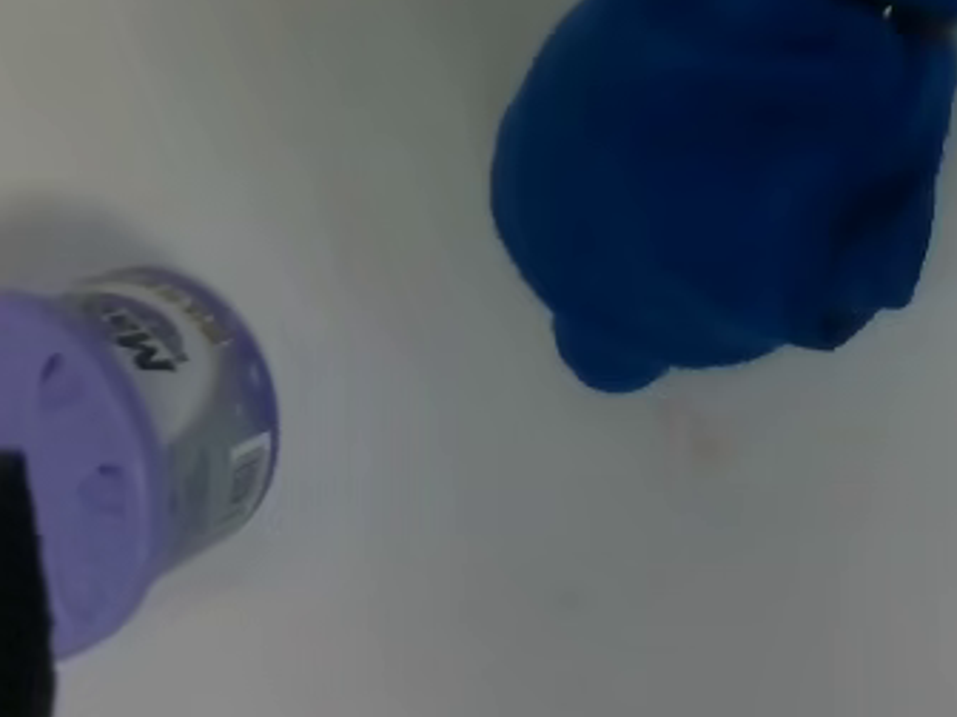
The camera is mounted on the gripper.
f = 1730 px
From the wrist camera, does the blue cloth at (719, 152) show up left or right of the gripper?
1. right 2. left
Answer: 1
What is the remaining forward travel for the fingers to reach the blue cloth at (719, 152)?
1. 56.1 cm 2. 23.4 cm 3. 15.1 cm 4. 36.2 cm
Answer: 3
